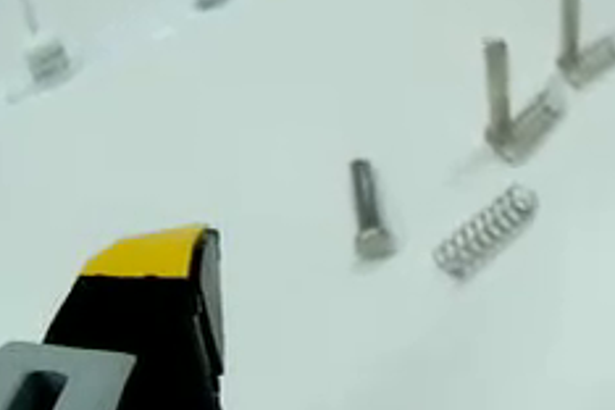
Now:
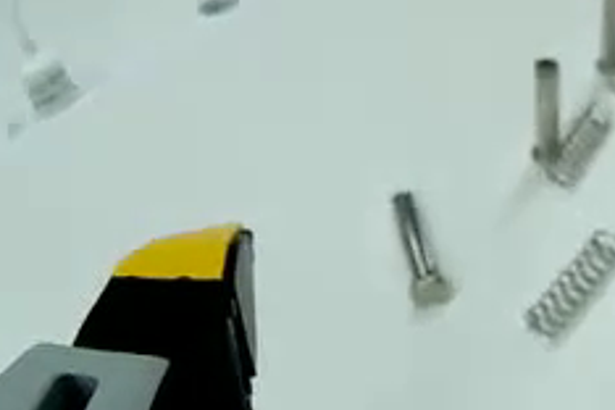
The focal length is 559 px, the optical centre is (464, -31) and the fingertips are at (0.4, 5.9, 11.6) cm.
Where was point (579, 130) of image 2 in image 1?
[530, 114]
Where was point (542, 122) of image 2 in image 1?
[494, 104]
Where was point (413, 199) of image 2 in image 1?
[369, 165]
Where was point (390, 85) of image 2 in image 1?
[361, 72]
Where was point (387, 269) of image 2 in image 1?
[341, 227]
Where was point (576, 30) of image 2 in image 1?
[540, 29]
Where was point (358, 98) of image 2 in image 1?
[331, 83]
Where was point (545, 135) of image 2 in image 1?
[496, 116]
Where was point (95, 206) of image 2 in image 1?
[83, 174]
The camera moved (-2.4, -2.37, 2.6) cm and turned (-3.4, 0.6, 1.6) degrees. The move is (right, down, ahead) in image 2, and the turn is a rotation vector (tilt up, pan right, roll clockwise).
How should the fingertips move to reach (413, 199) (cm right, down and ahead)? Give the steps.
Match in image 1: (369, 165)
Lens distortion: noticeable, but triangulation still works here
Without the rotation = (369, 165) rotated by (3.4, -0.6, -1.6) degrees = (370, 131)
Shift in y = 131 - 199 = -68 px
Pixels from centre = 131 - (-31) = 162 px
Depth = (focal length * move down - pixels from centre * move ahead) / shift = (559 * (-2.37) - 162 * 2.6) / (-68) = (-1324.83 - 421.2) / (-68) = -1746.03 / (-68) = 25.7 cm
Right of the camera ~ -2.5 cm
Down from the camera ~ 11.2 cm
Offset = (right, down, depth) - fingertips = (-2.5, 11.2, 25.7) - (0.4, 5.9, 11.6) = (-2.9, 5.3, 14.1) cm
If I closed now, would that point be between the fingertips? no
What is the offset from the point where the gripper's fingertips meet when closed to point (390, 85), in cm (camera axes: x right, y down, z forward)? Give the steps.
Match in image 1: (361, 72)
Lens distortion: small
Without the rotation = (361, 72) rotated by (3.4, -0.6, -1.6) degrees = (358, 41)
Shift in y = 41 - 85 = -44 px
Pixels from centre = 41 - (-31) = 72 px
Depth = (focal length * move down - pixels from centre * move ahead) / shift = (559 * (-2.37) - 72 * 2.6) / (-44) = (-1324.83 - 187.2) / (-44) = -1512.03 / (-44) = 34.4 cm
Right of the camera ~ -4.6 cm
Down from the camera ~ 7.3 cm
Offset = (right, down, depth) - fingertips = (-4.6, 7.3, 34.4) - (0.4, 5.9, 11.6) = (-5.0, 1.4, 22.8) cm
If I closed now, would that point be between the fingertips? no
